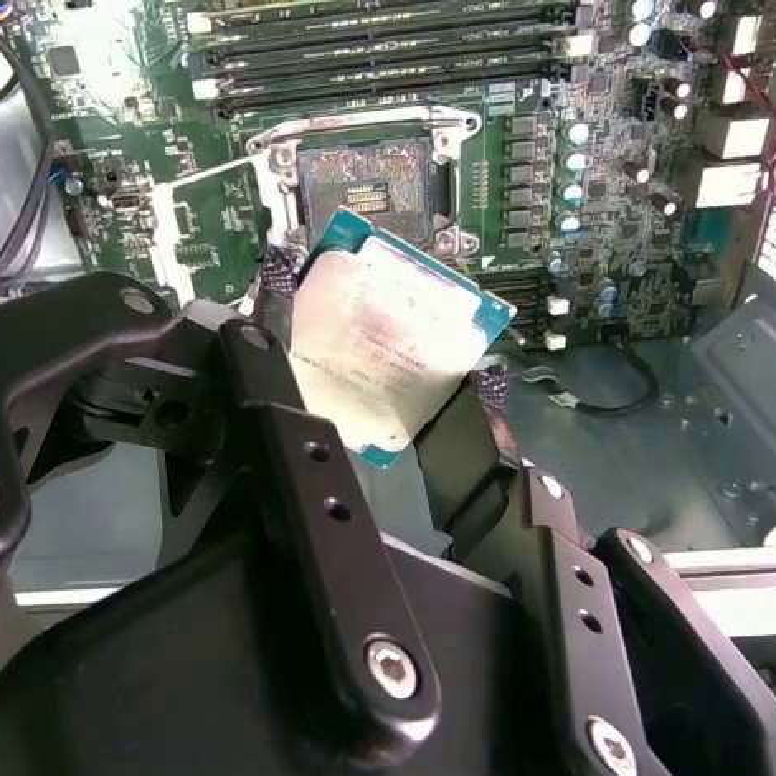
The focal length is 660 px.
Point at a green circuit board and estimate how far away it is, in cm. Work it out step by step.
Position in the image: (440, 108)
Opposite edges: (63, 172), (669, 172)
Apparent size = 669 − 63 = 606 px
True size ≈ 27.4 cm
Depth = focal length × true size ÷ apparent size = 660 × 27.4 ÷ 606 = 29.8 cm
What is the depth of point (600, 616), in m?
0.086
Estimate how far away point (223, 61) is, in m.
0.265
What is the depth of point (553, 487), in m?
0.121
